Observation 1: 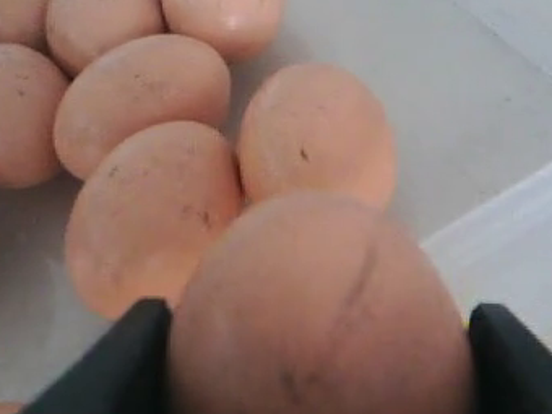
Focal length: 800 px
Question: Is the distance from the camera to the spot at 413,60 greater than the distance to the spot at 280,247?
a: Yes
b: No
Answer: a

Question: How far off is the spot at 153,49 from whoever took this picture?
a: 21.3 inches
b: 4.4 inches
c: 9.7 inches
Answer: c

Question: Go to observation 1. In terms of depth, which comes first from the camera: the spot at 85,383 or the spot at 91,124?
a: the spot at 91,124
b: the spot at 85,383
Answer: b

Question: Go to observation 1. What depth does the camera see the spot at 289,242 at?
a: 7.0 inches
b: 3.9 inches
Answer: b

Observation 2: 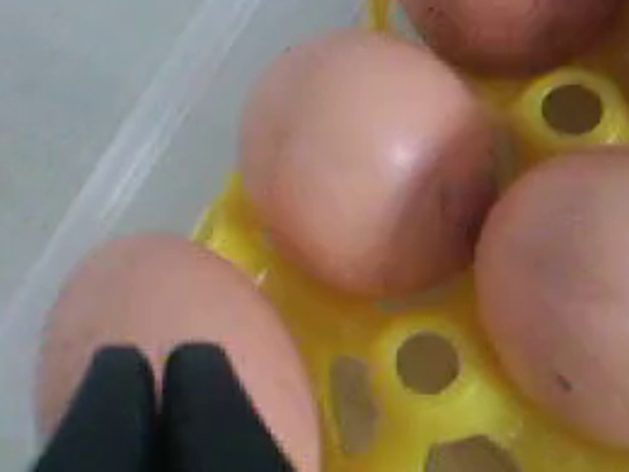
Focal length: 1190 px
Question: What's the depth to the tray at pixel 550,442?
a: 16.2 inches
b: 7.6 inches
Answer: b

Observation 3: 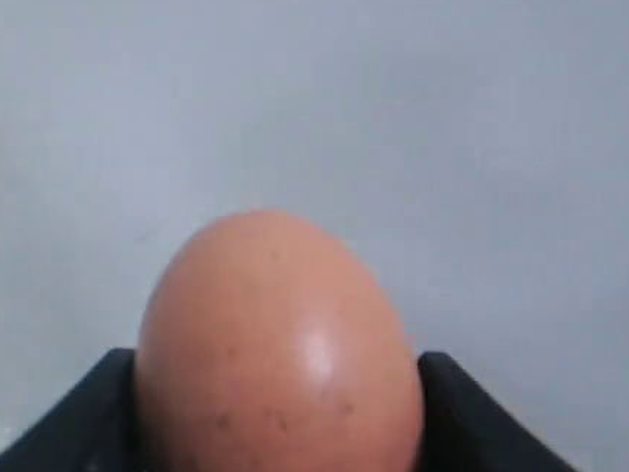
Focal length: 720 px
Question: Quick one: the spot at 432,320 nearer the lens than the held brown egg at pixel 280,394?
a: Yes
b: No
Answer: b

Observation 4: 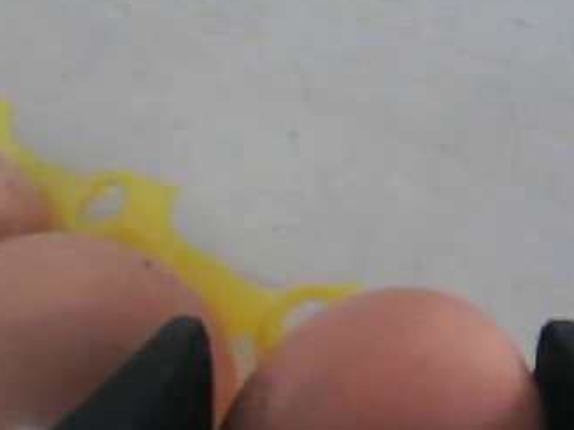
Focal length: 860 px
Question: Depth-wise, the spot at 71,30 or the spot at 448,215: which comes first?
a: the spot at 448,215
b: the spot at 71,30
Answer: a

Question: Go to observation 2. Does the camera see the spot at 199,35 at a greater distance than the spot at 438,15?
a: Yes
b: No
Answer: a

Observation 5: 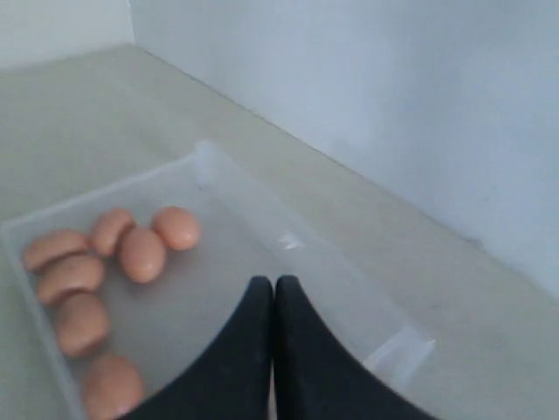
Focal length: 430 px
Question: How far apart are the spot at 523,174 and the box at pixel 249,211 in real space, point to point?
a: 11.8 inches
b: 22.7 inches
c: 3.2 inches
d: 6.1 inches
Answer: a

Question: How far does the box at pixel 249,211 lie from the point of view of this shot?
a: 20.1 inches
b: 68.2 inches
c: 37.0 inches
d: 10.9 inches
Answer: a

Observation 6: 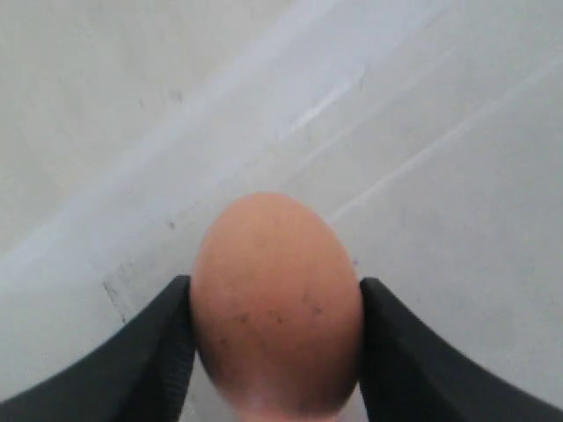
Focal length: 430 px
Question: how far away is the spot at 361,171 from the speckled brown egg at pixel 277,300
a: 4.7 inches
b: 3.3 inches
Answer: b

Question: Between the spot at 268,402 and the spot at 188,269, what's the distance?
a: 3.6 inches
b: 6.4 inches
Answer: a

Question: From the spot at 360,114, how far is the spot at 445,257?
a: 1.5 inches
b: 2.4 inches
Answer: b

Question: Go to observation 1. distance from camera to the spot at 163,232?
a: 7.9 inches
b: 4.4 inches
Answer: a

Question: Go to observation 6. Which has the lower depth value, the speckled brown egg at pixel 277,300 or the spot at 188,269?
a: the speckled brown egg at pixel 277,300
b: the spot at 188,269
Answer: a

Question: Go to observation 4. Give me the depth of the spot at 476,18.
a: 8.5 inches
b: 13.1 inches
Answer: a

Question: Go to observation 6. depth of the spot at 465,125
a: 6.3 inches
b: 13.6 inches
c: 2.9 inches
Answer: a

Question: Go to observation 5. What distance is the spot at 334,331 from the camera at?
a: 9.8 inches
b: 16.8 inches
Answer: b

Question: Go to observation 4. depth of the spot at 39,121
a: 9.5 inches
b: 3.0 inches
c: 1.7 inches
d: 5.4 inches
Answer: a

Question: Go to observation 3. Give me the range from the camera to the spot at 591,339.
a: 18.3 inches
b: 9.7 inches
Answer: a

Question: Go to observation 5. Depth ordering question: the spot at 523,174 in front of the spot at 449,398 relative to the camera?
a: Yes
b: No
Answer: b

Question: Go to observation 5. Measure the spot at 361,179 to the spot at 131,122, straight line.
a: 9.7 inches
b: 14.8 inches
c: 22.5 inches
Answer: b

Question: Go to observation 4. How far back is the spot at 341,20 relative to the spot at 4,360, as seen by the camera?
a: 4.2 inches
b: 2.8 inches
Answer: a

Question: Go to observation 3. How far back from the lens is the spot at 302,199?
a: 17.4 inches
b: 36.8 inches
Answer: a

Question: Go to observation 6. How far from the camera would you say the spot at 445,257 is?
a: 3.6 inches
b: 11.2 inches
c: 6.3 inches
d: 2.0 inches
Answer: c

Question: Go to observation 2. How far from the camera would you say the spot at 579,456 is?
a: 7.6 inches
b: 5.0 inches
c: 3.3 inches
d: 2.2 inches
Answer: a

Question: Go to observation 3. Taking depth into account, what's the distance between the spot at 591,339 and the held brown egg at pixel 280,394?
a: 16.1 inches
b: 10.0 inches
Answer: a

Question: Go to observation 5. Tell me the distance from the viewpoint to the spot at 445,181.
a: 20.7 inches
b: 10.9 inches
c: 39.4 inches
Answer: a

